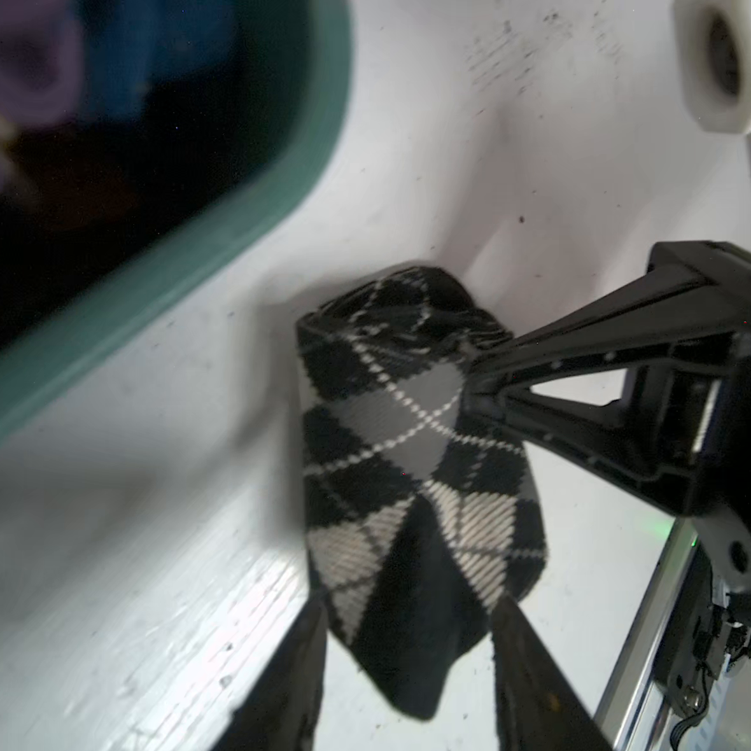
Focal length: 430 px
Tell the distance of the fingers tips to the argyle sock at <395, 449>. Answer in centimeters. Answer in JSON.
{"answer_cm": 3.8}
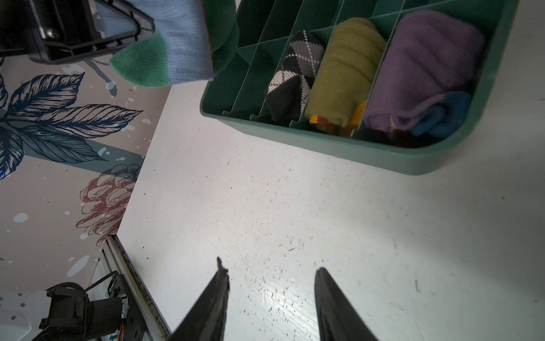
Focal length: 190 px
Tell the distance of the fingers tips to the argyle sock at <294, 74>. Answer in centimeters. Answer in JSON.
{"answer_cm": 17.7}
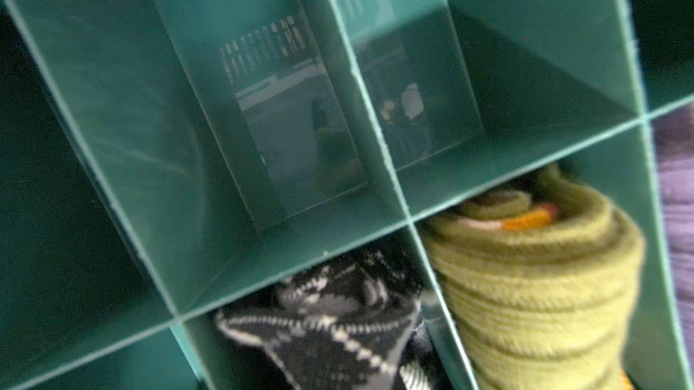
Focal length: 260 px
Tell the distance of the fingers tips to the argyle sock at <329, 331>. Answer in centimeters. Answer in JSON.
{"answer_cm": 4.1}
